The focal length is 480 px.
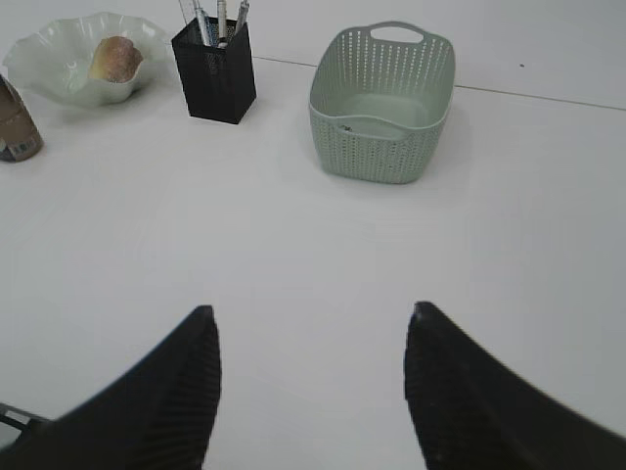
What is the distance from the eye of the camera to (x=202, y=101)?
2.063 ft

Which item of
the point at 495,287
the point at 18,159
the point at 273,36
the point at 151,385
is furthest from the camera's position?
the point at 273,36

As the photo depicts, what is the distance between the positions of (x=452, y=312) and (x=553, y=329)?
0.09 metres

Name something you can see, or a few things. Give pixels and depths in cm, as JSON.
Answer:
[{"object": "coffee", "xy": [15, 125], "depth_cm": 56.3}]

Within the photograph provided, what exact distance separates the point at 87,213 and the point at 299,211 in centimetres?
23.4

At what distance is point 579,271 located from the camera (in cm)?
47.0

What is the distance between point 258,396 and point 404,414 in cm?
11.7

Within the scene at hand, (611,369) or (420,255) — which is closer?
(611,369)

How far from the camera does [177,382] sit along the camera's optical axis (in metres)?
0.09

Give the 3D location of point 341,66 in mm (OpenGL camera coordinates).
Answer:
(36, 201, -641)

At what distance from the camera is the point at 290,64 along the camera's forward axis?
2.424ft

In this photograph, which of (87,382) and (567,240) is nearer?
(87,382)

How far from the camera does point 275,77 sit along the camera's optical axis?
0.71 metres

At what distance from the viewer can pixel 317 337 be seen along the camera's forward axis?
16.78 inches

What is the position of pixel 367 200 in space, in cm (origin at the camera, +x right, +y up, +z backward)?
(5.9, 1.9, -54.0)

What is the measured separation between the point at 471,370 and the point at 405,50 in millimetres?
604

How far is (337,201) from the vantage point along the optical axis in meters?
0.54

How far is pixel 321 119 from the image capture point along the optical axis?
0.50 metres
